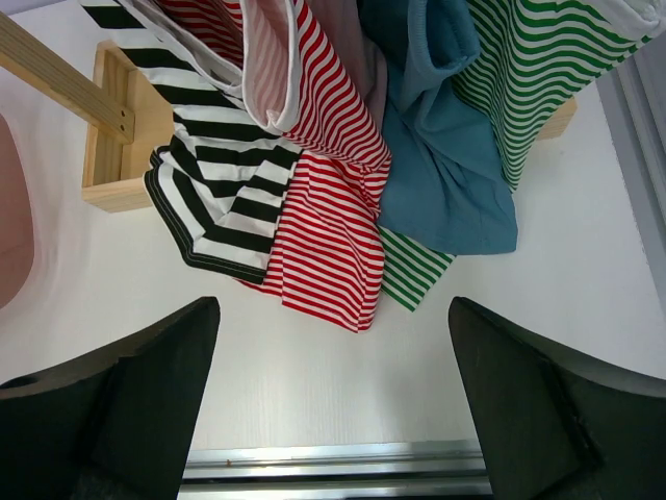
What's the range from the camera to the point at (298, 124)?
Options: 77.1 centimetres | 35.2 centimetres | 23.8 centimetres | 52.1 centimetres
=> 23.8 centimetres
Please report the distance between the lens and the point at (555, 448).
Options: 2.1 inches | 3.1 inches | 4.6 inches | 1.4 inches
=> 3.1 inches
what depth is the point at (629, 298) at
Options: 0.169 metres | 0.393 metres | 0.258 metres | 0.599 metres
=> 0.393 metres
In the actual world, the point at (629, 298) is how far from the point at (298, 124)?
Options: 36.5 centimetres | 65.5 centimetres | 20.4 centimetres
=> 36.5 centimetres
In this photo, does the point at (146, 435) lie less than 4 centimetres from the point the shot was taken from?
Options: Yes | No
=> No
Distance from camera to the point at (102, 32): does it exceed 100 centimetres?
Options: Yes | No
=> No
